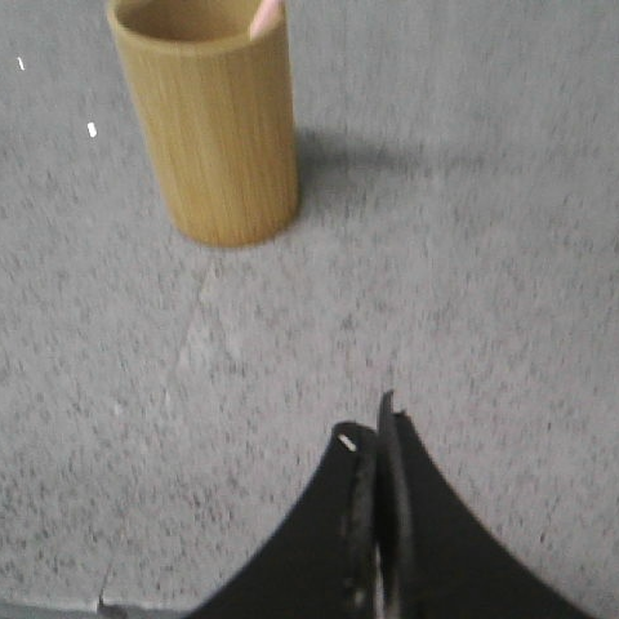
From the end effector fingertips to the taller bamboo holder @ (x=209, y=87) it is 22.3 centimetres.
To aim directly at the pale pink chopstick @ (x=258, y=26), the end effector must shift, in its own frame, up.
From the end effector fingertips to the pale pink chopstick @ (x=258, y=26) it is 23.6 centimetres.
